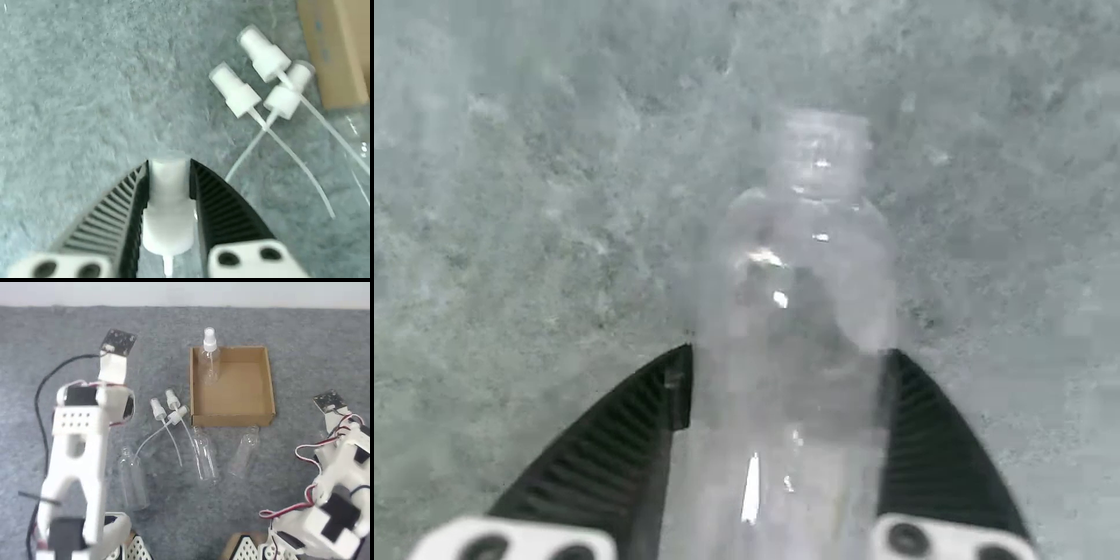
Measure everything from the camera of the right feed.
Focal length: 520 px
pixel (x=432, y=229) distance from viewpoint - 12 cm
pixel (x=1004, y=36) depth estimate - 11 cm
range to pixel (x=571, y=340) - 13 cm
more distant of pixel (x=1040, y=40) / pixel (x=1094, y=456) - pixel (x=1094, y=456)
pixel (x=1103, y=481) vs pixel (x=1075, y=204) nearer camera - pixel (x=1075, y=204)
